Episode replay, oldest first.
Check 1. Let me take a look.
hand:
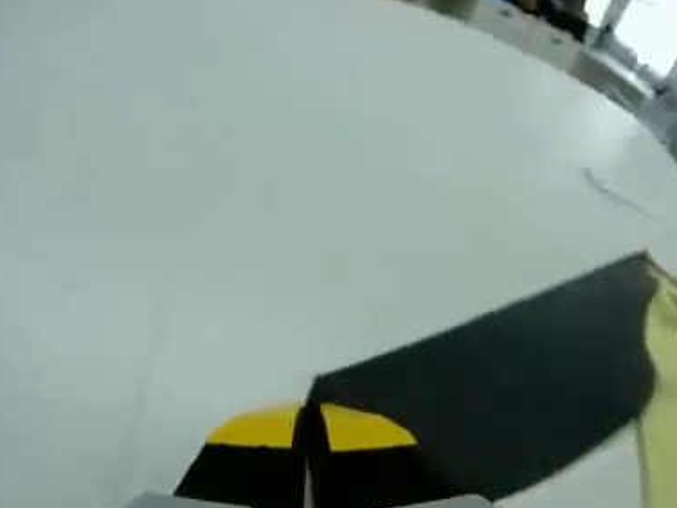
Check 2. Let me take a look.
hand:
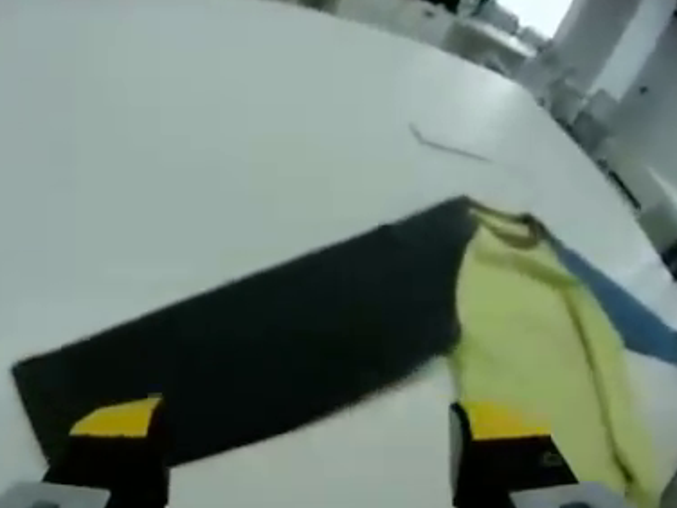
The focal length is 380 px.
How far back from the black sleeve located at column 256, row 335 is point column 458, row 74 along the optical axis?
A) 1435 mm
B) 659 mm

B)

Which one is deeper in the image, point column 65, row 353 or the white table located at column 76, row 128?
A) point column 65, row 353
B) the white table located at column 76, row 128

B)

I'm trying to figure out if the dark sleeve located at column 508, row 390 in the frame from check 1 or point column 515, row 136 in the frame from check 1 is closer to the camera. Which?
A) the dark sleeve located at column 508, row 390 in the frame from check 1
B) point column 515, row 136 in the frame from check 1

A)

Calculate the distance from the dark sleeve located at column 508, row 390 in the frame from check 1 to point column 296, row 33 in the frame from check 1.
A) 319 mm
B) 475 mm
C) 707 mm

B)

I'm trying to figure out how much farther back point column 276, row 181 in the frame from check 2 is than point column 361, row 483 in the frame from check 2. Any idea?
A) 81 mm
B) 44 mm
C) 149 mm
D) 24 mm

C)

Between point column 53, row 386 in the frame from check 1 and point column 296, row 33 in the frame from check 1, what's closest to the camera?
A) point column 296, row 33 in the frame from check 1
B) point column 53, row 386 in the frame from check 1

B)

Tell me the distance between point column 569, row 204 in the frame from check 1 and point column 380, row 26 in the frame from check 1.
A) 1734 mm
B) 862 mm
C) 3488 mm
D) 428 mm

D)

